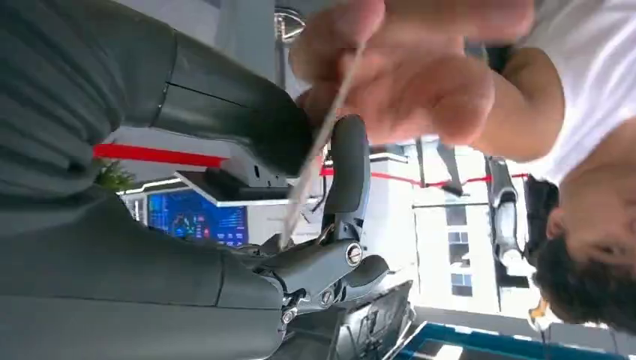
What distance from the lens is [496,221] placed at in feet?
5.167

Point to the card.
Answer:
(319, 145)

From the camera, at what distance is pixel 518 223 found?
5.035 ft

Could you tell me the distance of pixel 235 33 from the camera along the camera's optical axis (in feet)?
4.267

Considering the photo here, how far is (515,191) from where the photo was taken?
1558mm

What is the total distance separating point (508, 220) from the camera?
1.540 metres

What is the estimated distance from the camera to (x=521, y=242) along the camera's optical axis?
5.071ft

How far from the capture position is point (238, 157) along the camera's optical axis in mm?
1266

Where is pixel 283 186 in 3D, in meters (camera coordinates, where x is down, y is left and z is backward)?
(0.017, 0.145, -1.330)

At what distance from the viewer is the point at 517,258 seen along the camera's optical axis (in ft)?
5.062
